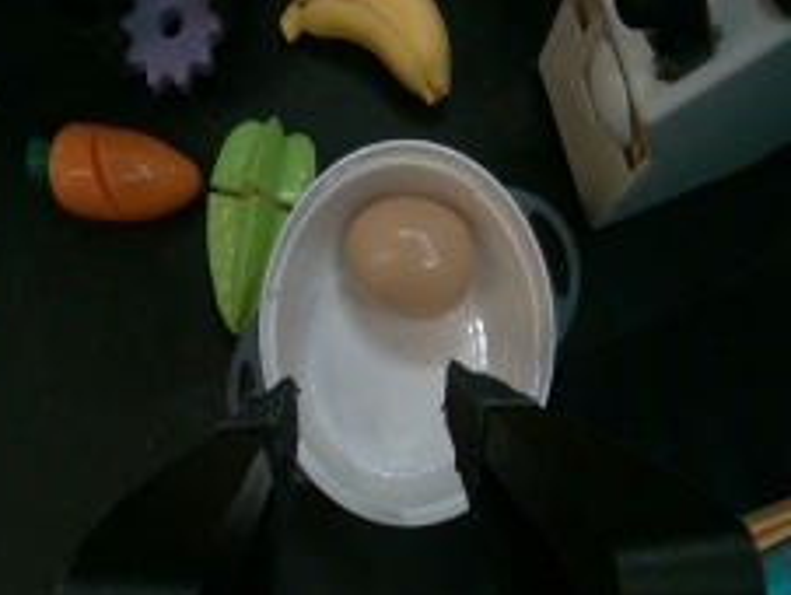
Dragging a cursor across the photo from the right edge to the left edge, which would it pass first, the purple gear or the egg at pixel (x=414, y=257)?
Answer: The egg
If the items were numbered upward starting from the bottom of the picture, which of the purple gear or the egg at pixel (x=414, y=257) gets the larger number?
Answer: The purple gear
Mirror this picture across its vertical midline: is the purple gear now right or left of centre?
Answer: Right
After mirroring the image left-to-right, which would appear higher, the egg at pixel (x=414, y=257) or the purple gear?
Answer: The purple gear
